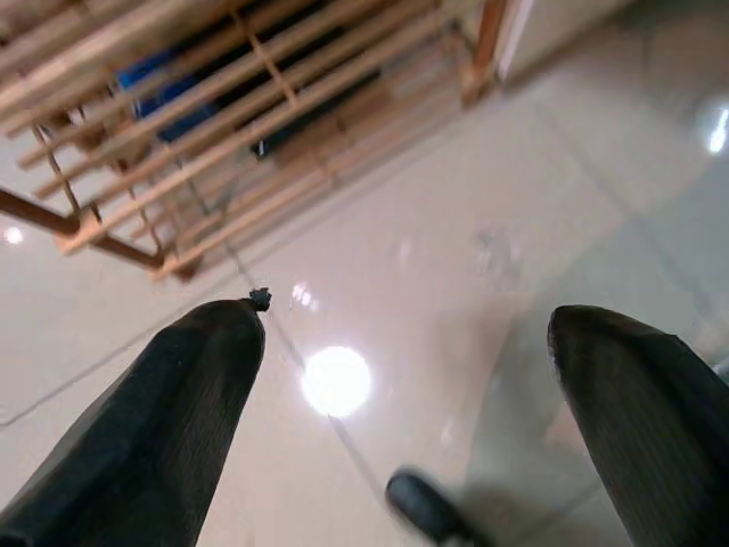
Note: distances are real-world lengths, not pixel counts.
Between the spot at x=402, y=509 and the spot at x=125, y=178, the distance is 0.55m.
The direct distance between the spot at x=394, y=111 and the spot at x=308, y=491 works out to 0.63m.
The distance of the spot at x=302, y=508 from the spot at x=580, y=389 is about 0.69m.
The depth of the spot at x=388, y=245 is 0.76m.
The depth of the spot at x=580, y=389 is 0.09m.
The distance from the camera to the spot at x=402, y=509 is 0.65m.
Ranking the spot at x=125, y=178 and the spot at x=394, y=111 by depth, the farther comes out as the spot at x=394, y=111.
Looking through the camera, the spot at x=302, y=508 is about 0.68m away.
